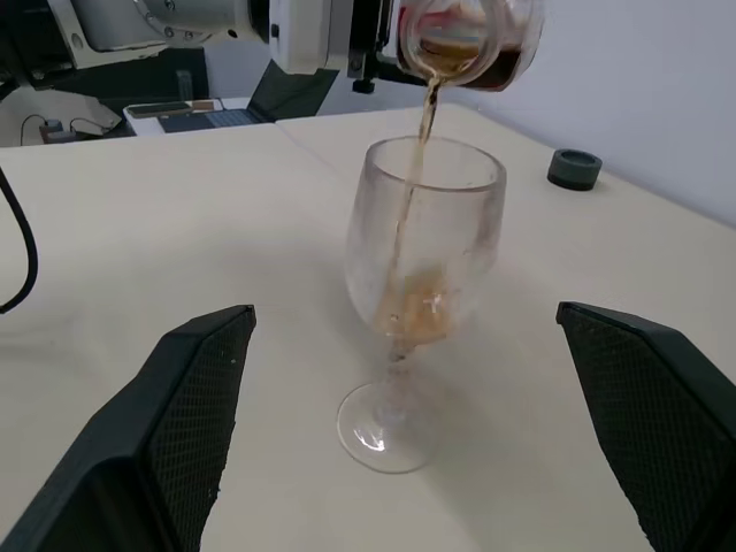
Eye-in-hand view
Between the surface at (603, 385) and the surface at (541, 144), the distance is 74.5 cm.
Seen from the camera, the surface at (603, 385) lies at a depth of 8.5 cm.
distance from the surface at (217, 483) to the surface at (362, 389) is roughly 23.1 cm
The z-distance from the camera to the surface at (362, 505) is 23.9 cm.
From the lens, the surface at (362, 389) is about 30.2 cm away.
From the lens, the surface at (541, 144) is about 74.5 cm away.
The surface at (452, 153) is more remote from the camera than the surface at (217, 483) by 12.4 cm.
